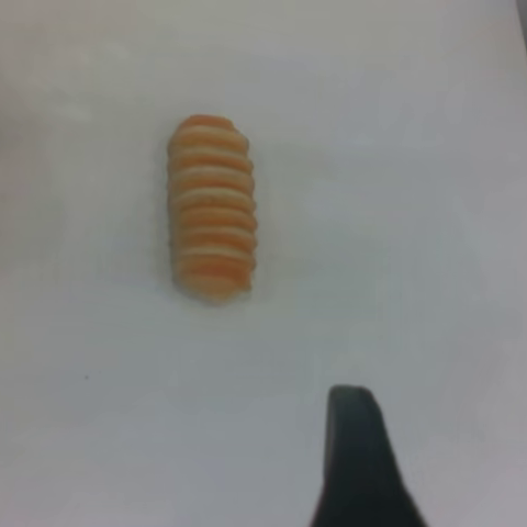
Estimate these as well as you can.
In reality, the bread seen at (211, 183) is 6.1 cm wide.
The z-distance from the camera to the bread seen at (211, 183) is 47.0 cm.
